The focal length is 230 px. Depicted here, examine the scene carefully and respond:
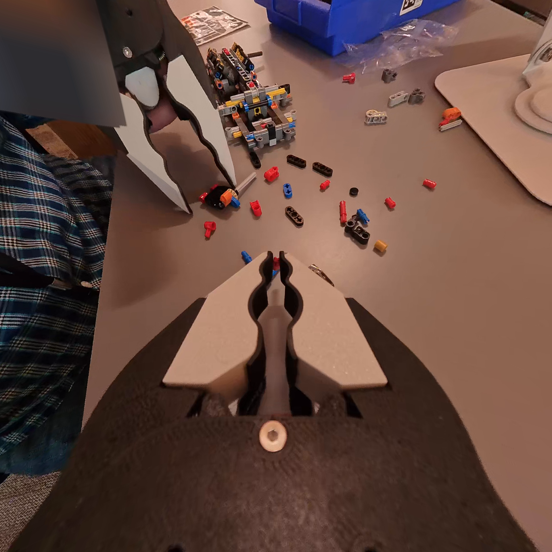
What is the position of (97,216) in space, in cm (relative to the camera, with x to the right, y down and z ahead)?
(-26.0, -8.6, 33.6)

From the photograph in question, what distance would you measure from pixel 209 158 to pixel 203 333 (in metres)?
0.245

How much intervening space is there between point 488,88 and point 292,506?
1.327ft

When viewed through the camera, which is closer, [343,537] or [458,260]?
[343,537]

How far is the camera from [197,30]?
43.0 cm

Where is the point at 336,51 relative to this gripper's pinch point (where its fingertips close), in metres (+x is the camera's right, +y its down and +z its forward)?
(0.085, -0.302, 0.175)

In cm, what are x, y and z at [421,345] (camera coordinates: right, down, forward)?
(9.6, 4.6, 15.3)

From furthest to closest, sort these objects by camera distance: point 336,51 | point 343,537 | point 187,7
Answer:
point 187,7, point 336,51, point 343,537

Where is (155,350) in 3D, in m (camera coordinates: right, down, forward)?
(-0.038, 0.023, 0.072)

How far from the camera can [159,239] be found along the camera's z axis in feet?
0.717

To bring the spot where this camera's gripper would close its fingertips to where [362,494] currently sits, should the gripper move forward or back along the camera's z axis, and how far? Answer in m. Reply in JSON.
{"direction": "back", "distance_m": 0.111}

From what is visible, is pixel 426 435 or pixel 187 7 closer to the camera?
pixel 426 435

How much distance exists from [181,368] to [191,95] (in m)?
0.217

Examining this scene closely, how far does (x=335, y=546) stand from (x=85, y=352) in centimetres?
31.0

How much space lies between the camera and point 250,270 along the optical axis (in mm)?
112

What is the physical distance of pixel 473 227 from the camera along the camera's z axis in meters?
0.188

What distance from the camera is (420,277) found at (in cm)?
17.4

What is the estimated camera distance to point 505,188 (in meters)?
0.202

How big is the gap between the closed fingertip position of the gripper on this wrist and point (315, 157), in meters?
0.150

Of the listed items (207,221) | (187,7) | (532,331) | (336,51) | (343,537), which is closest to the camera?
(343,537)

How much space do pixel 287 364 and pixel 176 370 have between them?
0.113 ft

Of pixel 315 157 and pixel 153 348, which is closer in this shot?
pixel 153 348

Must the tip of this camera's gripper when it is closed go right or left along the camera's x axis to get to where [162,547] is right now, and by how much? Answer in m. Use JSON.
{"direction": "left", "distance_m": 0.018}

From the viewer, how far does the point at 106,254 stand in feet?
0.710

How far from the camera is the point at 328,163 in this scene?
0.239m

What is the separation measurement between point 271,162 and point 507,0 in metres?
0.478

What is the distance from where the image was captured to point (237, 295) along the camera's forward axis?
0.314ft
